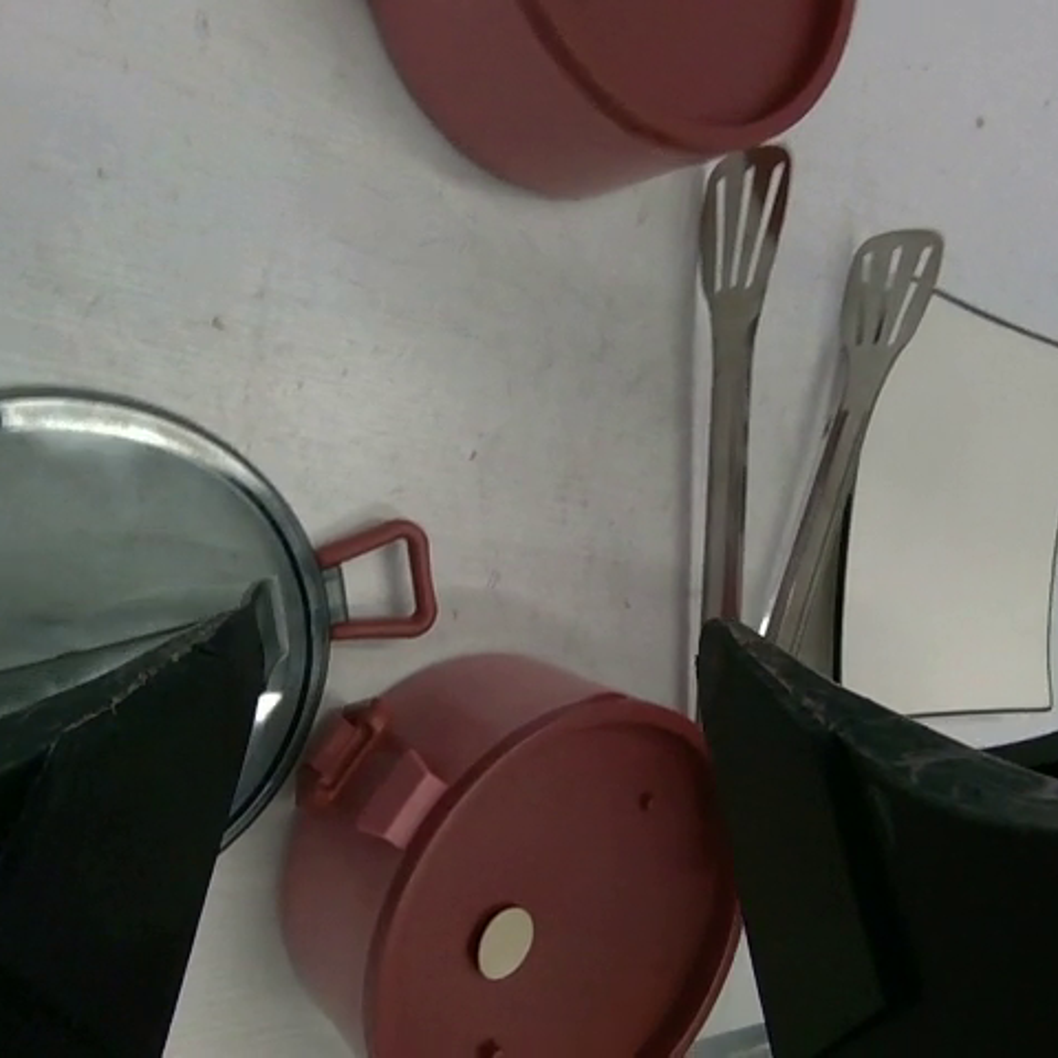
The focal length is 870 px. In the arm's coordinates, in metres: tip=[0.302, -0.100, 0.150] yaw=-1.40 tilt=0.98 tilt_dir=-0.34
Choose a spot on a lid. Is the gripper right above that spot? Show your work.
Lid: pixel (702, 76)
Going straight down, the gripper lands at: (228, 565)
Offset right in the image ≈ 0.119 m
Offset up in the image ≈ 0.145 m
Image right, in the arm's axes = (cos(yaw), sin(yaw)) = (cos(-1.40), sin(-1.40)) = (0.170, -0.985)
Image up, in the arm's axes = (-sin(yaw), cos(yaw)) = (0.985, 0.170)
Move = offset right * image right + offset up * image up = 0.119 * (0.170, -0.985) + 0.145 * (0.985, 0.170) = (0.163, -0.093) m
Target = tip + move = (0.302, -0.100) + (0.163, -0.093) = (0.465, -0.193) m
Distance to move = sqrt(0.163^2 + (-0.093)^2) = 0.188 m
Lined up (within 0.02 m)? 0.188 >= 0.02, so no
